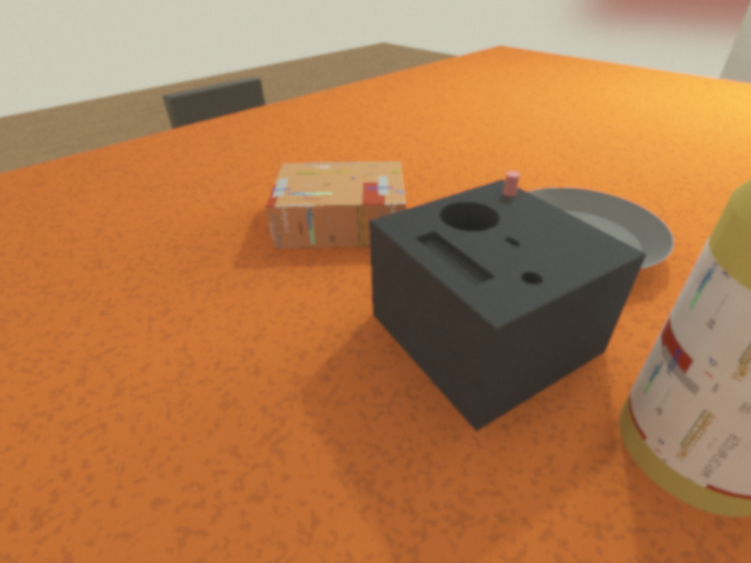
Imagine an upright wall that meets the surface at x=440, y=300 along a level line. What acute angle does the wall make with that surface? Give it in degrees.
roughly 0 deg
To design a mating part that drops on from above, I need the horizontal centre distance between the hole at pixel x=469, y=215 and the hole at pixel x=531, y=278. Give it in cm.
roughly 6.1 centimetres
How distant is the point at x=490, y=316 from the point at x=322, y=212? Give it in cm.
roughly 18.6 centimetres
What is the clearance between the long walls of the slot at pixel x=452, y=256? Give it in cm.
roughly 1.2 centimetres
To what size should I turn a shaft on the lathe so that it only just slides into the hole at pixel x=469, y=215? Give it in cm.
roughly 3.4 centimetres
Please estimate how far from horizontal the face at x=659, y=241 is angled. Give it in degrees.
roughly 43 deg
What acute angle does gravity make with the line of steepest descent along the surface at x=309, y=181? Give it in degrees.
roughly 90 deg
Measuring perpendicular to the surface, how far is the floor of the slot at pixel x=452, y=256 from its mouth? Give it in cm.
roughly 0.5 centimetres
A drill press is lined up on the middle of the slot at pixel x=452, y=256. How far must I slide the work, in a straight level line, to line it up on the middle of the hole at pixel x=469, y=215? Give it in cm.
roughly 4.2 centimetres
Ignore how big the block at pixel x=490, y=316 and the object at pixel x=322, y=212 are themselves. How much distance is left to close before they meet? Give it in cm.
roughly 5.6 centimetres
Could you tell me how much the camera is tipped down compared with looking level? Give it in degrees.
roughly 38 deg
